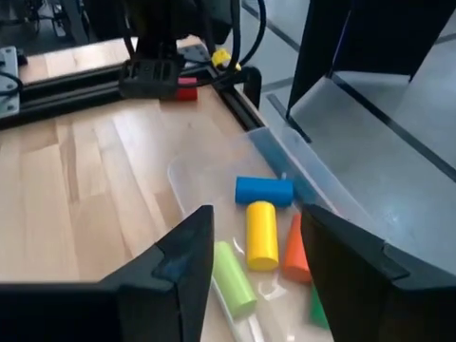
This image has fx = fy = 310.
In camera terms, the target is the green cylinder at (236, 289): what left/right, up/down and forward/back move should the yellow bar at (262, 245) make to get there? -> left by 2.5 centimeters, down by 3.1 centimeters, back by 2.5 centimeters
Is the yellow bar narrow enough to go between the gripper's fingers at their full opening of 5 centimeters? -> yep
